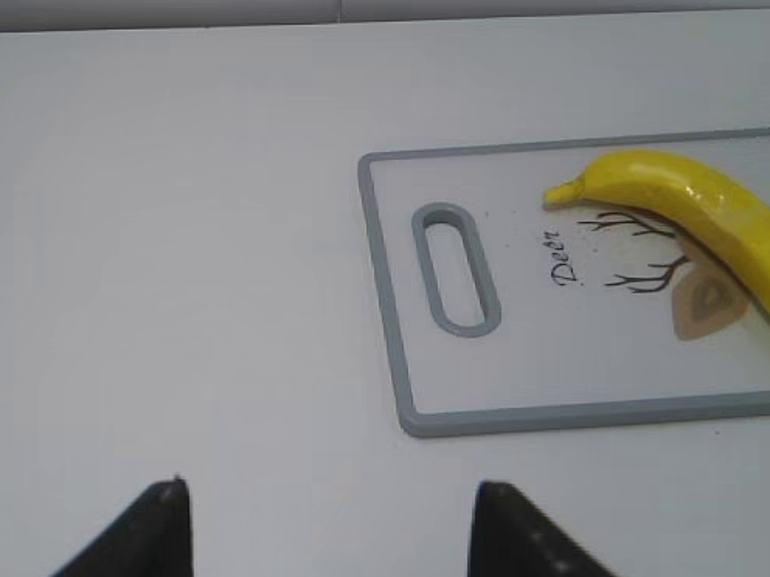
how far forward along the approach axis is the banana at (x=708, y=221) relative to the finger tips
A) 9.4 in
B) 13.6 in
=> B) 13.6 in
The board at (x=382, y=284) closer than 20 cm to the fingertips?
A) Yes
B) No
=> B) No
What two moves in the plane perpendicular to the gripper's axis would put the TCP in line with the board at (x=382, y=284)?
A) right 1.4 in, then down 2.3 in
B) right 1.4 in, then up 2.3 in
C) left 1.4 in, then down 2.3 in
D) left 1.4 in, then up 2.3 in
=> A) right 1.4 in, then down 2.3 in
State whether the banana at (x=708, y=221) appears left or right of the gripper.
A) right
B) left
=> A) right
